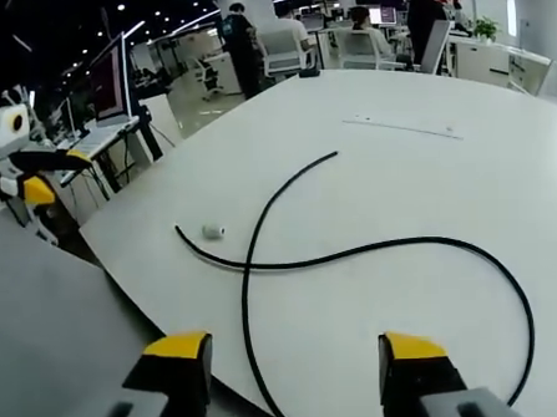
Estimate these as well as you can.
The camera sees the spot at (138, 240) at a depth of 0.429 m.
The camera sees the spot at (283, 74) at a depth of 2.563 m.
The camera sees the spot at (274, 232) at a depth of 0.361 m.
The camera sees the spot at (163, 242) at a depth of 0.406 m.
